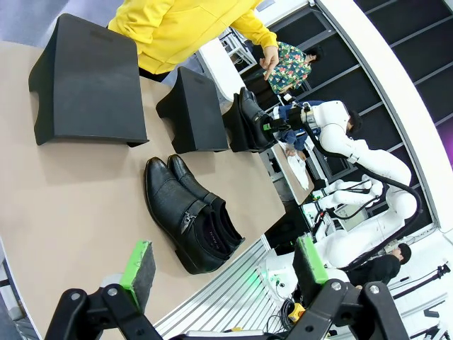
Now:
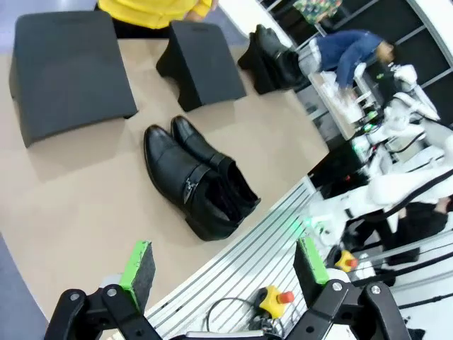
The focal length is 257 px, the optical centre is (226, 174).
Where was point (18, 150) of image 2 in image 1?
[29, 146]
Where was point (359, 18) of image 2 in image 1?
[320, 92]
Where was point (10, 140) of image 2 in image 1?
[22, 133]
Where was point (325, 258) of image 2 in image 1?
[280, 309]
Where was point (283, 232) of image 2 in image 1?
[244, 281]
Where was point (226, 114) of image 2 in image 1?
[208, 163]
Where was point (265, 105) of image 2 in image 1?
[238, 161]
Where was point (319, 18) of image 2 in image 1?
[285, 89]
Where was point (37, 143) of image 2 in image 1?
[50, 144]
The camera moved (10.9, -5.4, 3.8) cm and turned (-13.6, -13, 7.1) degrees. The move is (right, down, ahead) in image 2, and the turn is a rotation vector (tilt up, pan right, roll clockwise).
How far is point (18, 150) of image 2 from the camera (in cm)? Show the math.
Match in image 1: (29, 146)
Lens distortion: too large to triangulate
Estimated depth ≈ 33.5 cm
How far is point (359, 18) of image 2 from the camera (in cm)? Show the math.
Match in image 1: (320, 92)
Lens distortion: too large to triangulate
Estimated depth ≈ 376.7 cm
